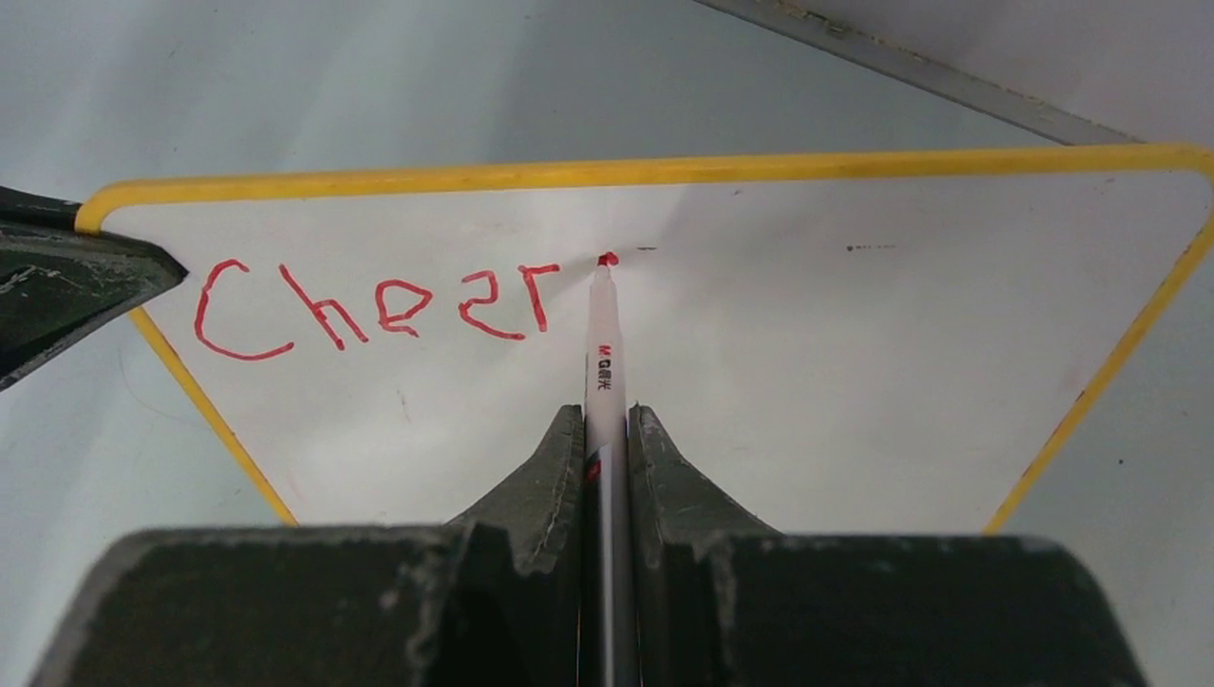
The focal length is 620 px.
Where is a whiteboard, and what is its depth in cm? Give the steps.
Position in the image: (882, 304)
Opposite edges: (170, 364), (1139, 336)
Size in pixels = sqrt((1139 - 170)**2 + (364 - 336)**2) = 969 px
Real size ~ 35.2 cm
Depth = focal length * real size / size in pixels = 620 * 35.2 / 969 = 22.5 cm
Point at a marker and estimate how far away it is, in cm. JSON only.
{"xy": [609, 447], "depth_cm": 11.2}
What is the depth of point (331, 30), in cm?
43.5
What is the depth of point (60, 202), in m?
0.190
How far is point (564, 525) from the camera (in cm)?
7.8
